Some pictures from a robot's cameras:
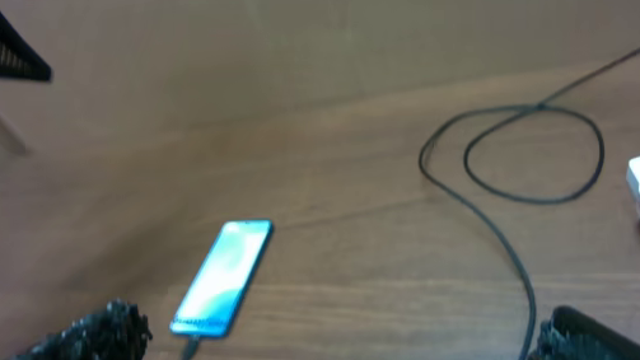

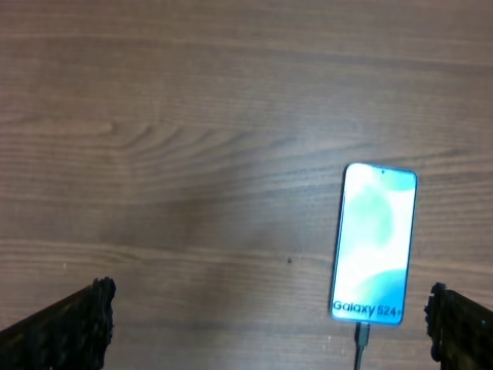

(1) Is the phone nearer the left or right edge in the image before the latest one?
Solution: left
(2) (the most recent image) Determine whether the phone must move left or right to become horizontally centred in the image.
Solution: left
